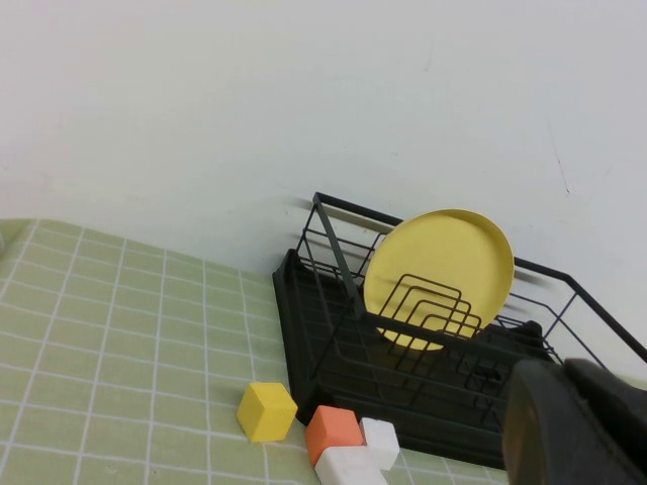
How far into the scene is the rack at <304, 293>, counting from the camera (centimetres)?
80.6
What's the depth to the point at <471, 365> (centimetres)?
82.3
Depth of the point at <125, 190> from the viewer (centimetres)?
77.4
100 cm: is the point at <225, 420> farther than that from the camera? Answer yes or no.
No.
How far is the point at <246, 453> away from the rack at <304, 293> (centimetres)?
30.0
Compare the depth of the point at <289, 102> and the point at <246, 453>; which is closer to the camera?
point at <246, 453>
I need to know which of the point at <442, 443> and the point at <594, 353> is farther from the camera.
point at <594, 353>
